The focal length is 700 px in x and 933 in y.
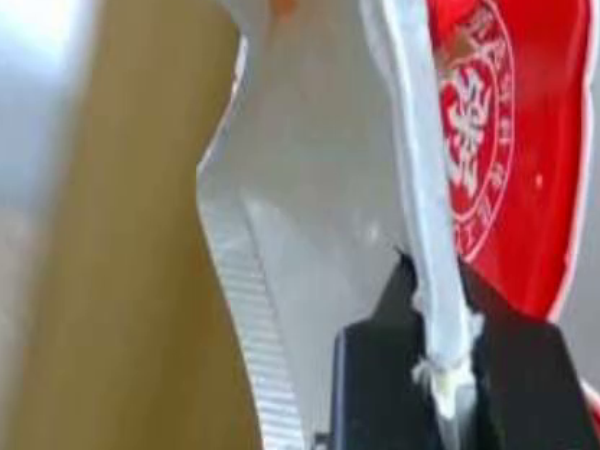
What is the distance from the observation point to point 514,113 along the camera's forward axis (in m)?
0.17

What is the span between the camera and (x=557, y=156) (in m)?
0.17

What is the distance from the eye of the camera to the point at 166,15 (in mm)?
483

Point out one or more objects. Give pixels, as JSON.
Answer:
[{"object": "red-and-white foil wrapper", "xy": [485, 124]}]

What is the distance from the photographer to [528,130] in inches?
6.74

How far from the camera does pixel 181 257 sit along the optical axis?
577 mm

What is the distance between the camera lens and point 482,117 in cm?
17.1

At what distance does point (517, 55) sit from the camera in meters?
0.17
